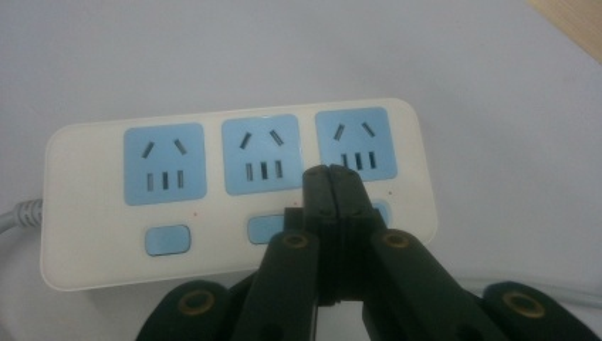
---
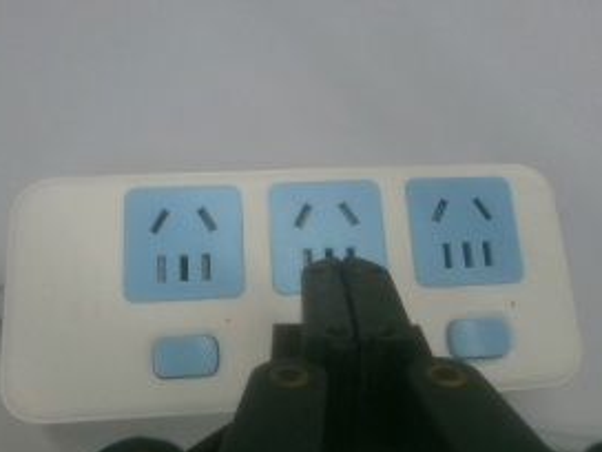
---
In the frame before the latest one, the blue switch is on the left.
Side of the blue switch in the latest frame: left.
